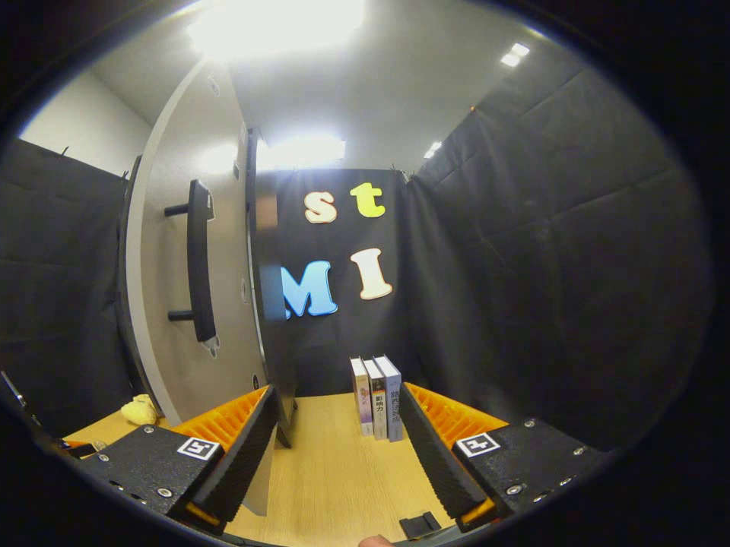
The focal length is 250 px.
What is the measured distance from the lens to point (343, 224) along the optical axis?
1.29 metres

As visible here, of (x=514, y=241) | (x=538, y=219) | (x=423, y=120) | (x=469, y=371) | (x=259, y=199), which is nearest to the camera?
(x=259, y=199)

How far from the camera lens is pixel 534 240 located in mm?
612

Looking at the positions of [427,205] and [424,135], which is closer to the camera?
[427,205]

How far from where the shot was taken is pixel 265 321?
1.457 ft

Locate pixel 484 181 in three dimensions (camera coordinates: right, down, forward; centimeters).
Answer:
(46.6, -39.5, 78.5)

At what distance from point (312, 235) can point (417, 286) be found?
0.61 meters

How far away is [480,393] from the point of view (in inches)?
31.38

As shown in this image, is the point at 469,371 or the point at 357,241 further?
the point at 357,241

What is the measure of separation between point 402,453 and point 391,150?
3.28 m

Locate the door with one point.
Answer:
(183, 251)

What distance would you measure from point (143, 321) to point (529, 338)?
0.88 meters

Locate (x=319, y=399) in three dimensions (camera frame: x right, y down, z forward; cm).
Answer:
(-14.6, 49.9, 73.1)

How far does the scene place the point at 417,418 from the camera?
109 millimetres

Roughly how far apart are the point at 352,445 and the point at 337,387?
0.61 meters

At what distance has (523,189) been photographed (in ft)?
2.01

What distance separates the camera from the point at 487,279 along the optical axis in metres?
0.84

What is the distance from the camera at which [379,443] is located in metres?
0.46
